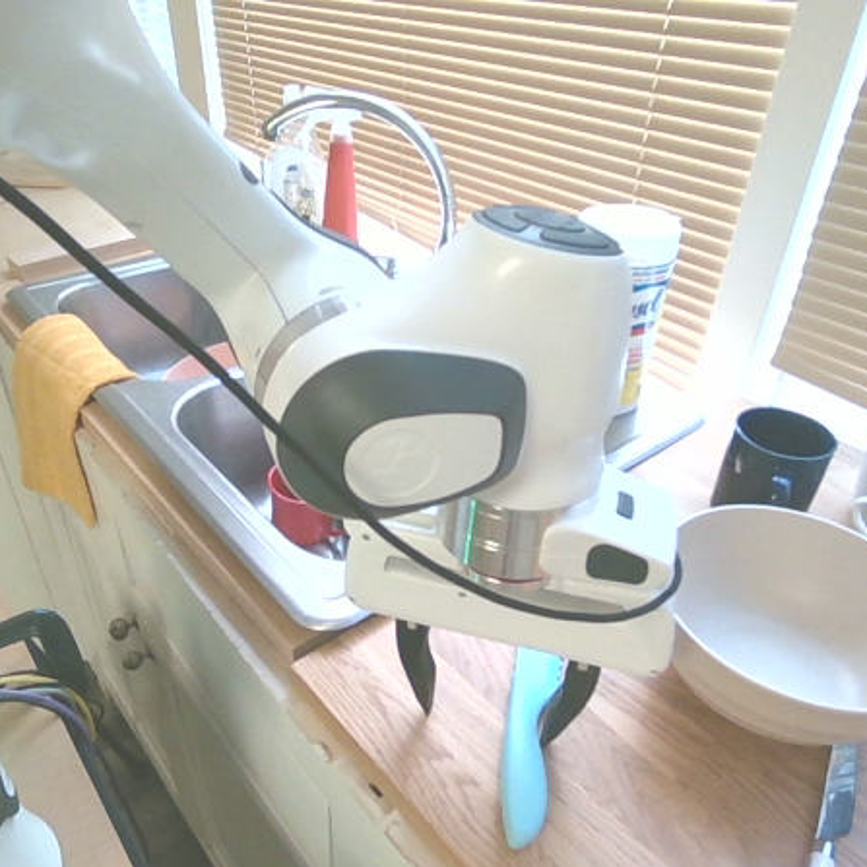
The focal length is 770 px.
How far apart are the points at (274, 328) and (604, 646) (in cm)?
25.8
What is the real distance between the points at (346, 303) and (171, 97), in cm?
11.3
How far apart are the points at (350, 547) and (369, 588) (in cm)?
3.2
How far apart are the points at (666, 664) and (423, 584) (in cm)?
14.2
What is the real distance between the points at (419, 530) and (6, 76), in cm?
29.7
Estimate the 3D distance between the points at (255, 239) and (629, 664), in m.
0.311
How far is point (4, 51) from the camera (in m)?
0.216
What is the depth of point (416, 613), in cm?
47.5
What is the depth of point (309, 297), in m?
0.353
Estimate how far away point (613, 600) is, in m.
0.422
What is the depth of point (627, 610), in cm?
42.2
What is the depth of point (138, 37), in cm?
28.6
